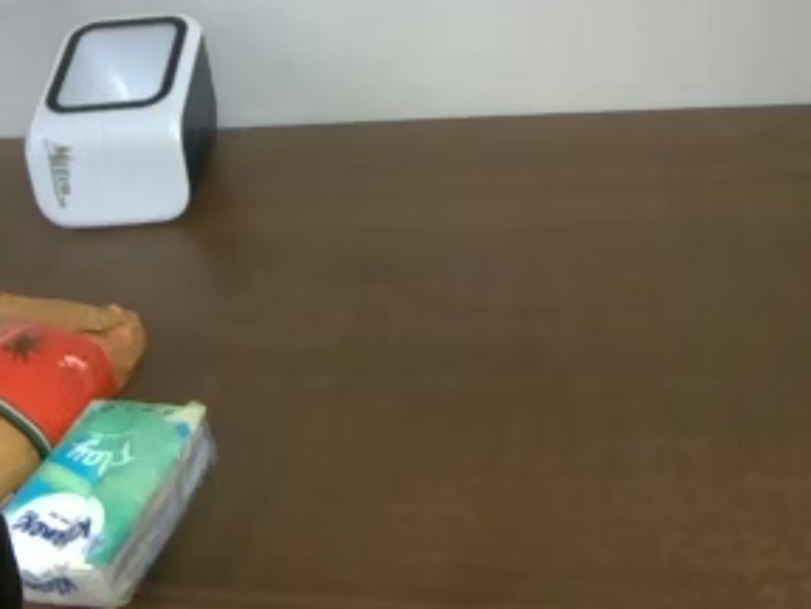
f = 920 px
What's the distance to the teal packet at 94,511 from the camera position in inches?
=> Approximately 11.8 inches.
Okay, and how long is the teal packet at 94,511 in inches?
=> Approximately 3.0 inches.
